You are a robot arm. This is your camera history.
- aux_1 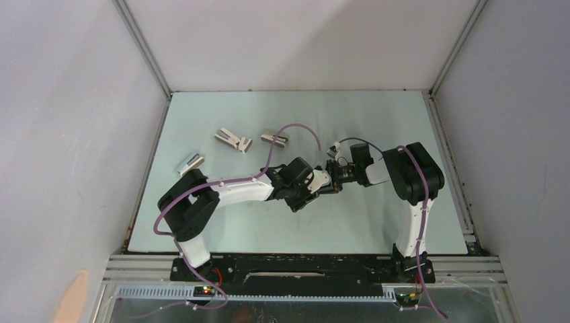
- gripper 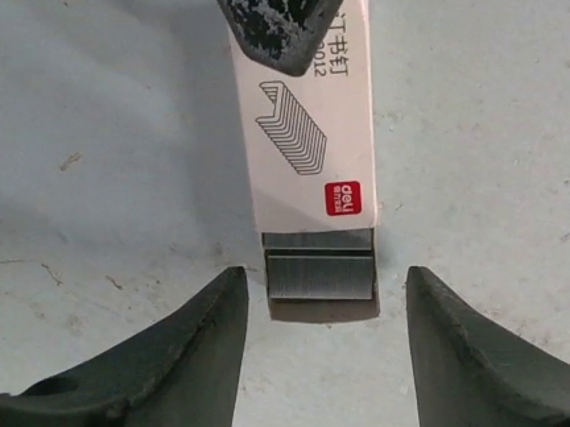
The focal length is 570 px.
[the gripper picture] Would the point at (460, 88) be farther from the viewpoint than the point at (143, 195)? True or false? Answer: false
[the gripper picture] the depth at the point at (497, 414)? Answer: around 65 mm
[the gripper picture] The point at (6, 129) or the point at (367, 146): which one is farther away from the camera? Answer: the point at (6, 129)
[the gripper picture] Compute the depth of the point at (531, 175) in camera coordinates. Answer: around 143 mm
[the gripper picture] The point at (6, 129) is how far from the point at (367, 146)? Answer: around 97 mm
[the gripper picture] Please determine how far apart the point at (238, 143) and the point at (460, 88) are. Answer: around 58 mm
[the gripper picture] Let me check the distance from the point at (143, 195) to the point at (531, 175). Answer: around 104 mm
